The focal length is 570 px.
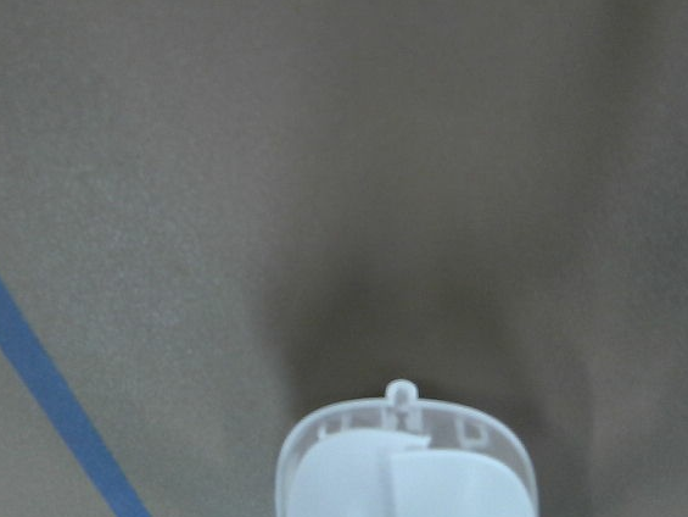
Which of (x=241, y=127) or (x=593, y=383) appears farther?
(x=593, y=383)

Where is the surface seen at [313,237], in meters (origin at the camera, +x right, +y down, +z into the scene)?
(-0.006, -0.004, 0.111)

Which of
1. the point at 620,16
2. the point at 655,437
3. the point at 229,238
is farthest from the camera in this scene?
the point at 655,437

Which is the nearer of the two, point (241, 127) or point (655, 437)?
point (241, 127)

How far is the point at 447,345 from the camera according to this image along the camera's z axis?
12.3 cm

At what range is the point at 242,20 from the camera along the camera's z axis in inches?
3.56

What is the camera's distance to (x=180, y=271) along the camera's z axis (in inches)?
4.66

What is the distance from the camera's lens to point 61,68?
9.7 centimetres

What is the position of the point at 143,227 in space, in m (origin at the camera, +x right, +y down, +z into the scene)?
(-0.040, -0.006, 0.113)

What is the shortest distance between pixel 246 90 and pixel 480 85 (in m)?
0.04

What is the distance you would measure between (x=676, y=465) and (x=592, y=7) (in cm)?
11.4

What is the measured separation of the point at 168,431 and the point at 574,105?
4.75 inches

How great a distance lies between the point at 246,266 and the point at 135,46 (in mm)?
45

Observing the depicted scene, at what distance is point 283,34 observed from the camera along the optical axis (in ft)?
0.30

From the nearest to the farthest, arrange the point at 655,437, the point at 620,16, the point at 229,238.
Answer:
the point at 620,16 < the point at 229,238 < the point at 655,437

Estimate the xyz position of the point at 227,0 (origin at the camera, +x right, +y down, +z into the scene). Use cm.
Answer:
(-1.8, -4.0, 8.9)

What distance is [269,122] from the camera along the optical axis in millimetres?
99

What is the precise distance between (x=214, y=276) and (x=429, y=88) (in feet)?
0.19

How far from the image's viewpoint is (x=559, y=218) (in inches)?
4.14

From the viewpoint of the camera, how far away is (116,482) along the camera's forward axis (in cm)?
15.9

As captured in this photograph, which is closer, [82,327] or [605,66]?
[605,66]

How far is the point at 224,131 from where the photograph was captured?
101 mm
